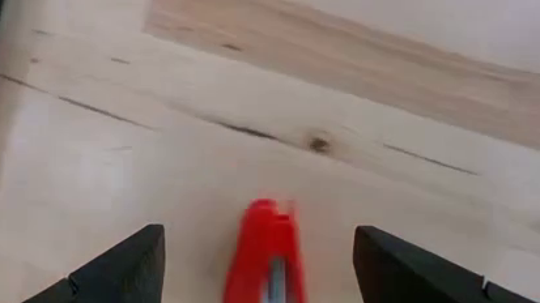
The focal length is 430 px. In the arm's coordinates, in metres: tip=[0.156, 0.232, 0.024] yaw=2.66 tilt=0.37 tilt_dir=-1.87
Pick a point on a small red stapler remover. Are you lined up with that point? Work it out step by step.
Small red stapler remover: at (267, 293)
Spot straight below the gripper: (257, 241)
Offset right in the picture ≈ 0.003 m
Offset up in the picture ≈ -0.016 m
Picture right, in the arm's axes = (cos(yaw), sin(yaw)) = (cos(2.66), sin(2.66)) = (-0.886, 0.463)
Picture up, in the arm's axes = (-sin(yaw), cos(yaw)) = (-0.463, -0.886)
Move = offset right * picture right + offset up * picture up = 0.003 * (-0.886, 0.463) + (-0.016) * (-0.463, -0.886) = (0.005, 0.016) m
Goal = tip + move = (0.156, 0.232) + (0.005, 0.016) = (0.161, 0.248) m
Length of the move = sqrt(0.005^2 + 0.016^2) = 0.017 m
Lined up (within 0.02 m)? 0.017 < 0.02, so yes
